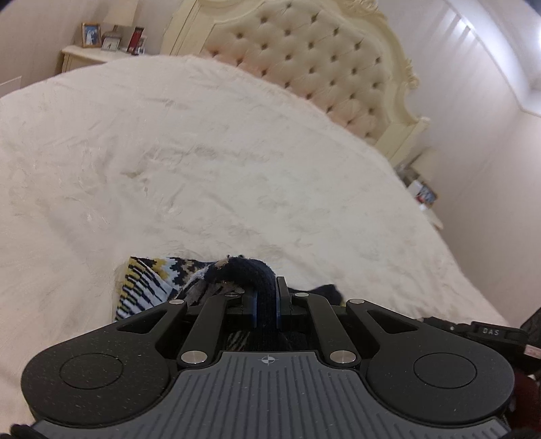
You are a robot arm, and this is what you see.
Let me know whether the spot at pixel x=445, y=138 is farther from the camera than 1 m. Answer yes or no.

Yes

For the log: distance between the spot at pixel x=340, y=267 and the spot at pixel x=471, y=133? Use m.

1.941 m

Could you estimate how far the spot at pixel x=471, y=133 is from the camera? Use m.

1.400 m

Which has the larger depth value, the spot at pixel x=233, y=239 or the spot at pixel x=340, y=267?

The spot at pixel x=340, y=267

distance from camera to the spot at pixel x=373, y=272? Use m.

0.479 m

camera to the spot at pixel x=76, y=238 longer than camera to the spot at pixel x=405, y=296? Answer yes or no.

No

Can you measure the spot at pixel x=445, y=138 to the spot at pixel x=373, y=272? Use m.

1.687 m

